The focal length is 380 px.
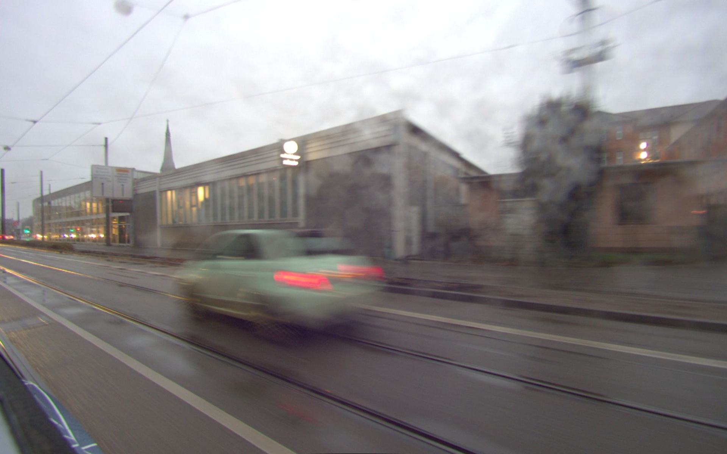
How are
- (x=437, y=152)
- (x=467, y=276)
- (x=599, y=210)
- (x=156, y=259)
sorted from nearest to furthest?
(x=467, y=276) → (x=599, y=210) → (x=437, y=152) → (x=156, y=259)

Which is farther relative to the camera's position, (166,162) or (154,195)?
(166,162)

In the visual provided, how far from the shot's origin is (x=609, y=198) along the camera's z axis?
14826 millimetres

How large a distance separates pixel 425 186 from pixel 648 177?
28.0 feet

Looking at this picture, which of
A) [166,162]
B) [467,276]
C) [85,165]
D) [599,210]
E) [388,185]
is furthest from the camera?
[166,162]

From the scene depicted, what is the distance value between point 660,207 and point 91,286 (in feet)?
63.5

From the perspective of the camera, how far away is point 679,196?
13.8 m

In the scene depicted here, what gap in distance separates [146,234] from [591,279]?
1300 inches

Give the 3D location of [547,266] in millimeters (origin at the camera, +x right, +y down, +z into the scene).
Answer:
(5807, 1223, 11567)

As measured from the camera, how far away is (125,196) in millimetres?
32624

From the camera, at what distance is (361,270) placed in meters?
4.43

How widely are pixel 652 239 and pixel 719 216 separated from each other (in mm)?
2237

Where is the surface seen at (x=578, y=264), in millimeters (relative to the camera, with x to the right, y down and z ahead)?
(6622, 1129, 11359)

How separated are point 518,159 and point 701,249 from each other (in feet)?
24.6

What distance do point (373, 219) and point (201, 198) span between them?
50.5ft

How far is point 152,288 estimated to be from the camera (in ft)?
33.5

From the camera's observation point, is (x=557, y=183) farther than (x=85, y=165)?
No

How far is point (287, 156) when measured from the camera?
1823 centimetres

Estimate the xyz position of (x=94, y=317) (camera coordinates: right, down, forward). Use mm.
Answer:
(-21535, 7276, 30934)

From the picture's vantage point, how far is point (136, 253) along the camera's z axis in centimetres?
2757

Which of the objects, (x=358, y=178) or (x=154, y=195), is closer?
(x=358, y=178)

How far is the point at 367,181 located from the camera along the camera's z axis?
16.2 metres

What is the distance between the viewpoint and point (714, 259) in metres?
11.9
